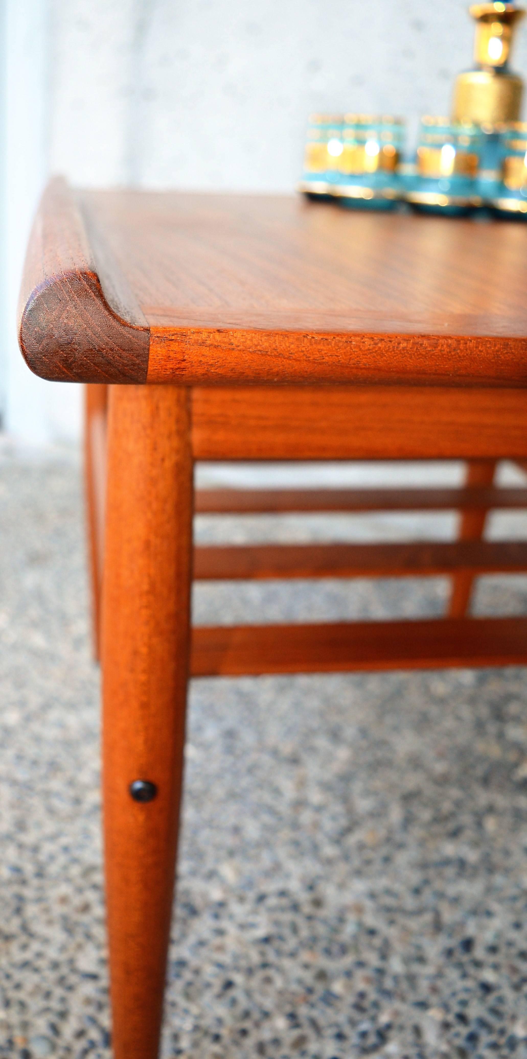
The distance separating the gold and turquoise glassware at pixel 445,167 and the surface at 490,60 is roughly 3 inches.
In camera coordinates, the gold and turquoise glassware at pixel 445,167 has a depth of 33 inches.
distance from the surface at 216,159 to the surface at 131,795 is roughly 30 inches
In camera coordinates, the surface at 131,795 has a depth of 22 inches.
From the viewpoint of this photo, the surface at 82,6 is 46 inches away.
